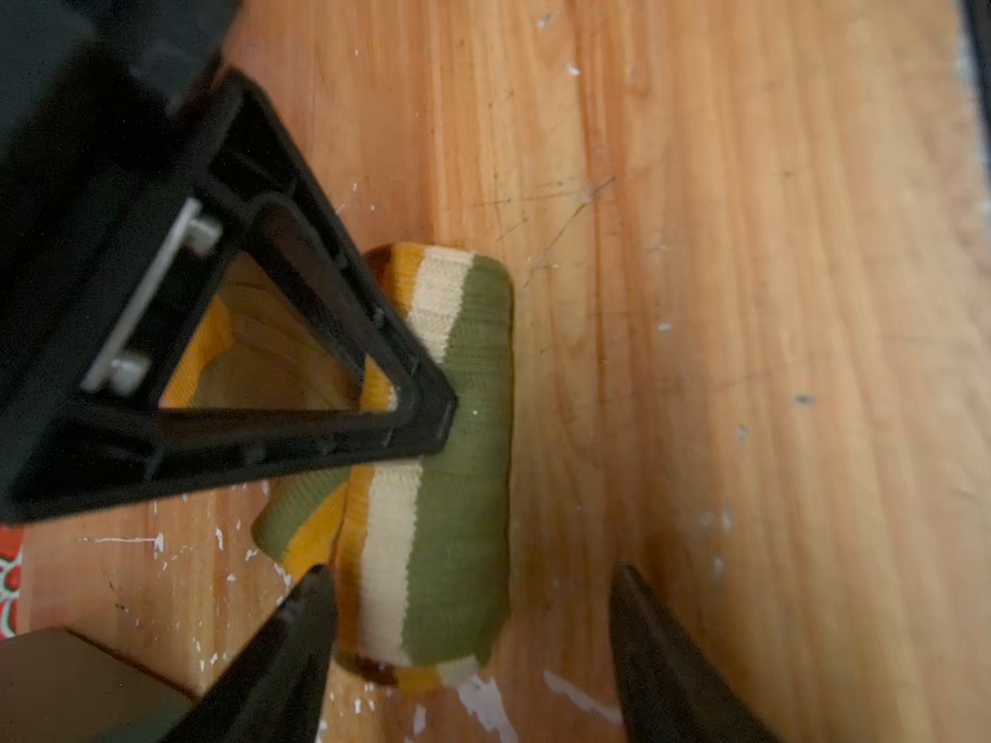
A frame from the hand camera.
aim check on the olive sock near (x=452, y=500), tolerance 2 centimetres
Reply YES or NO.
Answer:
YES.
